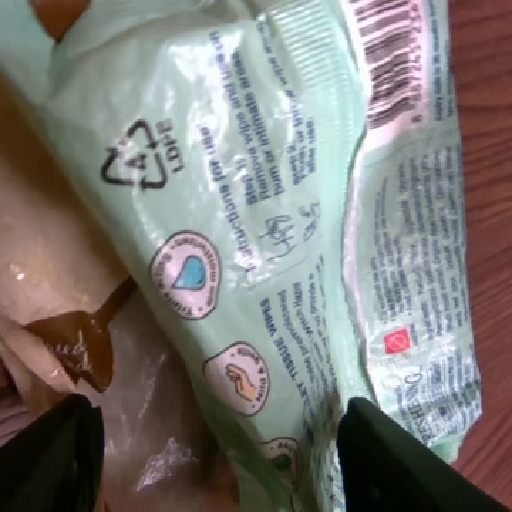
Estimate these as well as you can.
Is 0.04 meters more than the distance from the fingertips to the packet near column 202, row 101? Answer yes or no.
No.

